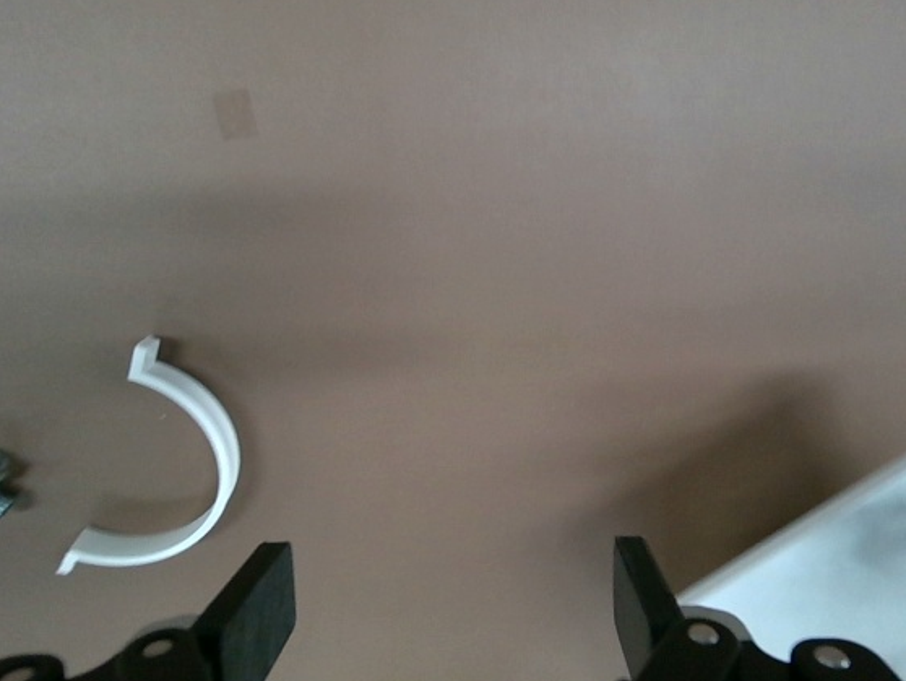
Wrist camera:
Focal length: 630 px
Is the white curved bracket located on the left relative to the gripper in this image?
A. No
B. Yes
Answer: B
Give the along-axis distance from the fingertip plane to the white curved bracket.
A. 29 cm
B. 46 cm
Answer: A
